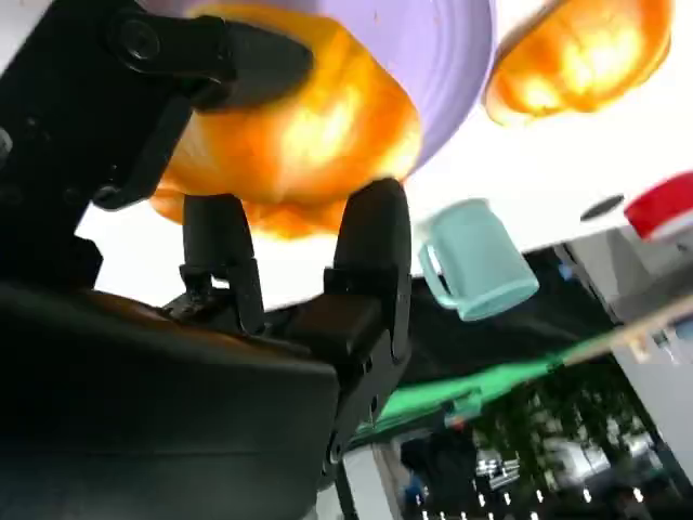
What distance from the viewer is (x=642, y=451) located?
3.49m

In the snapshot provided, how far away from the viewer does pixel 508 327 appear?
0.96 meters

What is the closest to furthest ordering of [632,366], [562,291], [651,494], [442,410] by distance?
[562,291], [442,410], [632,366], [651,494]

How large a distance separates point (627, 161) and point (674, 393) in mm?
2157

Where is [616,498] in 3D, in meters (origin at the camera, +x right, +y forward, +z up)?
(2.342, 3.644, -2.040)

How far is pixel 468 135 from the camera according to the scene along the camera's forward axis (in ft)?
1.02

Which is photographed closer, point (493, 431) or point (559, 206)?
point (559, 206)

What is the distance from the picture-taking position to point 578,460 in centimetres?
377.3

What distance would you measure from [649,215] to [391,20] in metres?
0.50

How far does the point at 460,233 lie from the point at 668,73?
0.20 meters

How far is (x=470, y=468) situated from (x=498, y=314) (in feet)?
9.68

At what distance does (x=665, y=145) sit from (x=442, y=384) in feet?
2.08

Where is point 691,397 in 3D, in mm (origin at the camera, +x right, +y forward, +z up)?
(1581, 1928, -611)

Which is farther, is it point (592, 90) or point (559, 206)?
point (559, 206)

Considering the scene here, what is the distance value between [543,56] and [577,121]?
0.14 m

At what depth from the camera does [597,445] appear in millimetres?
3709

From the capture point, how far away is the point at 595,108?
270mm

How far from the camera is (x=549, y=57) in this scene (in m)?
0.23

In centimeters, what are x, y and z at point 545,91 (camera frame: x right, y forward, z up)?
(11.2, 23.7, 9.7)

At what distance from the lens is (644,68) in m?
0.23

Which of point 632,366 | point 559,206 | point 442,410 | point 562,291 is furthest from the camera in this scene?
point 632,366

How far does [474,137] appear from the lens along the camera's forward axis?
0.32 m

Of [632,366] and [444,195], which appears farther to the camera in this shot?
[632,366]
